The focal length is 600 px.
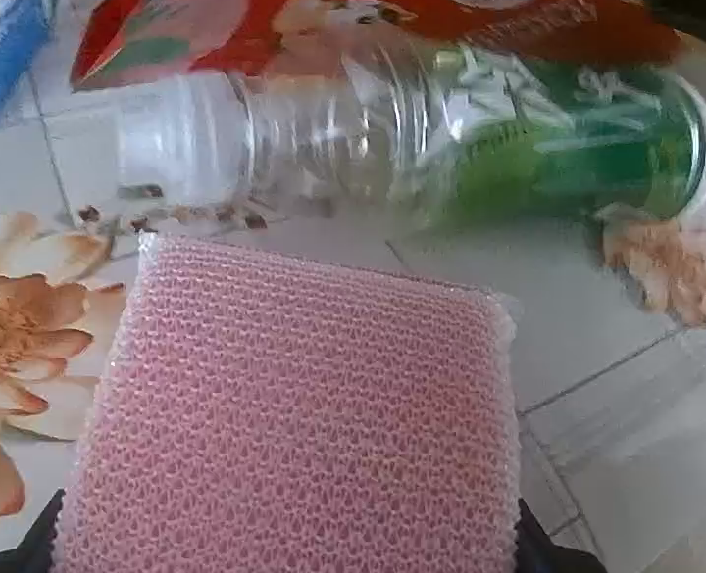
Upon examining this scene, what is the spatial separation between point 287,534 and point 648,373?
0.540 ft

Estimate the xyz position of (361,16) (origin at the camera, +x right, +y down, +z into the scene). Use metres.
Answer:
(0.004, -0.077, 0.160)

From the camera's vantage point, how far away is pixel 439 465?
10.1 centimetres

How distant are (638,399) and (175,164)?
0.170 m

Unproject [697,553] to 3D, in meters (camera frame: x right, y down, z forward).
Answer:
(0.115, 0.082, 0.158)

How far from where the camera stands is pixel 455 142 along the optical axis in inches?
6.75

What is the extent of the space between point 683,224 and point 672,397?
0.129 m

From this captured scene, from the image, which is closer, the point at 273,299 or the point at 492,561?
the point at 492,561

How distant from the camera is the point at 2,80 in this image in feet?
0.749

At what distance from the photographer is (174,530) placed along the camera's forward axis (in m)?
0.089

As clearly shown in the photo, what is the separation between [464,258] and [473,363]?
0.111 m

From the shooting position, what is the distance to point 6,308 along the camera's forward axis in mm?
161

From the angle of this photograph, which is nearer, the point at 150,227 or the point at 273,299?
the point at 273,299

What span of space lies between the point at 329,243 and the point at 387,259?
21mm

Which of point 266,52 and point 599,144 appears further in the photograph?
point 599,144

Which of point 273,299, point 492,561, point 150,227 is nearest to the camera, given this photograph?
point 492,561

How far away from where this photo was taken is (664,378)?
203 mm

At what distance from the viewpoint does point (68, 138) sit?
0.222 m

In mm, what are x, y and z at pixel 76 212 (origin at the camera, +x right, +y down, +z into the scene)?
(-95, -28, 194)

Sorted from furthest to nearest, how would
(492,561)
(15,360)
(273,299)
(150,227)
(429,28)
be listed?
(150,227) > (429,28) > (15,360) > (273,299) > (492,561)

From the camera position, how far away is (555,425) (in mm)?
177

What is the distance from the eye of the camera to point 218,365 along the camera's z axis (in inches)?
4.23
